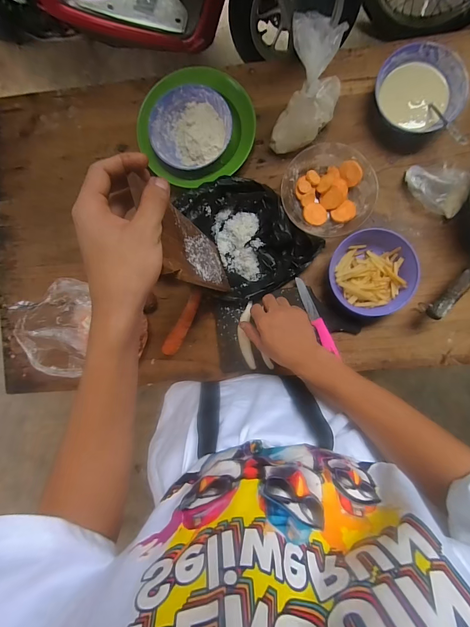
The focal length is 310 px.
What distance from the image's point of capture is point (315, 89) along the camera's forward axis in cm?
47.5

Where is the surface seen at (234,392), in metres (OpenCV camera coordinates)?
(-0.001, 0.124, 0.488)

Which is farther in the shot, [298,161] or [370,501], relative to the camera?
[298,161]

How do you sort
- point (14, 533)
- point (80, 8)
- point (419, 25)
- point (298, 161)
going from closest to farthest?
point (14, 533) → point (298, 161) → point (80, 8) → point (419, 25)

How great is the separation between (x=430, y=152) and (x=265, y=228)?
0.354 m

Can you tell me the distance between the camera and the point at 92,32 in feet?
4.399

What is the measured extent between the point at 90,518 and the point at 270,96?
2.470ft

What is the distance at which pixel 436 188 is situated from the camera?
56.7cm

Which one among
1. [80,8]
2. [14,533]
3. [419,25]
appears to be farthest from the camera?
[419,25]

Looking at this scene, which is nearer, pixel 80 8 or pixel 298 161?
pixel 298 161

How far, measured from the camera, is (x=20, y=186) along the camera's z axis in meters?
0.643

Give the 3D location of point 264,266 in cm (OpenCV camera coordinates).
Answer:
(5.6, -9.1, 59.2)

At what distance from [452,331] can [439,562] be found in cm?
53.1

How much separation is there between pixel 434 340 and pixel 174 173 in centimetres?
58.9

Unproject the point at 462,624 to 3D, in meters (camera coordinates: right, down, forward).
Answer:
(0.105, 0.143, 0.142)

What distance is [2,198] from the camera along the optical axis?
649 millimetres

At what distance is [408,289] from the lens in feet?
1.794

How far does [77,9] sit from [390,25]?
1494 mm

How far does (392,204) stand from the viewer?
0.598 metres

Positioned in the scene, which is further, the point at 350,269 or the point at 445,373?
the point at 445,373

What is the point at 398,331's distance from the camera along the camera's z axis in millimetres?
585

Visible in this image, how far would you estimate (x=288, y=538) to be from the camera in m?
0.191

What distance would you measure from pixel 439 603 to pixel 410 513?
0.193 feet
